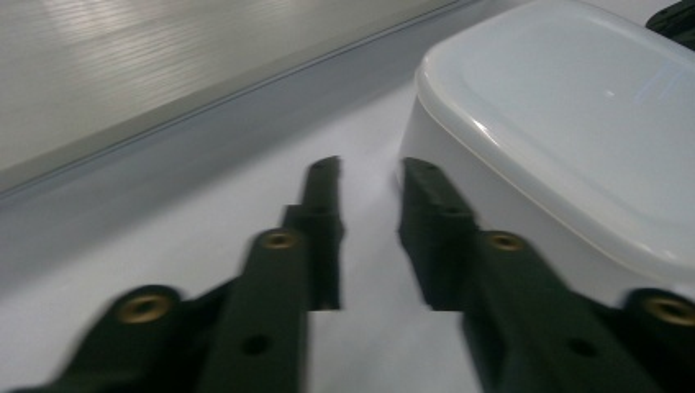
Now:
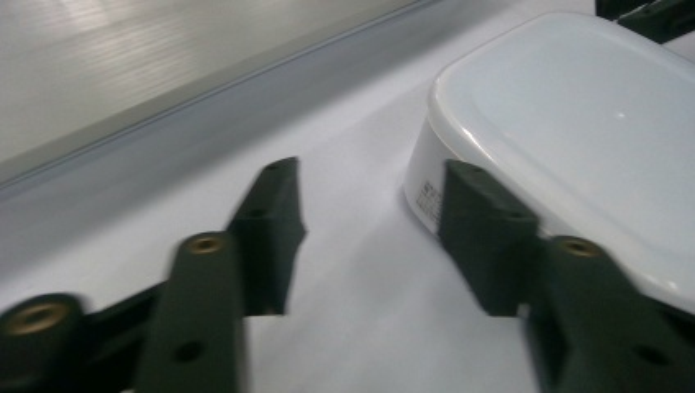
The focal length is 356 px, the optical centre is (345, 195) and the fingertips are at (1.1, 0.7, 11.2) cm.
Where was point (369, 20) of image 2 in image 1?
[388, 27]
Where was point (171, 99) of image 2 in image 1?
[183, 105]
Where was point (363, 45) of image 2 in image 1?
[381, 51]
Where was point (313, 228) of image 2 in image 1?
[351, 226]
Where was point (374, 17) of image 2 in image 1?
[393, 24]
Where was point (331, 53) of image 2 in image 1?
[349, 59]
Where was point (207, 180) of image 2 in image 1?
[231, 183]
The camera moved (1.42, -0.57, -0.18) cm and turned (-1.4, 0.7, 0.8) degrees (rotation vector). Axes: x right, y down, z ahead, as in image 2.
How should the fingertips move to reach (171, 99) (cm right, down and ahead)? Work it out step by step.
Same point in image 1: (183, 105)
Lens distortion: small
Without the rotation = (183, 105) rotated by (1.4, -0.7, -0.8) degrees = (175, 97)
Parallax in x = 175 - 171 = 4 px, too small to triangulate
Depth ≈ 17.7 cm
Right of the camera = (x - centre x) · depth / focal length = (171 - 345) · 17.7 / 356 = -8.7 cm
Down from the camera = (y - centre y) · depth / focal length = (99 - 195) · 17.7 / 356 = -4.8 cm
From the fingertips = (right, down, depth) - fingertips = (-8.7, -4.8, 17.7) - (1.1, 0.7, 11.2) = (-9.8, -5.5, 6.5) cm
Between the fingers? no
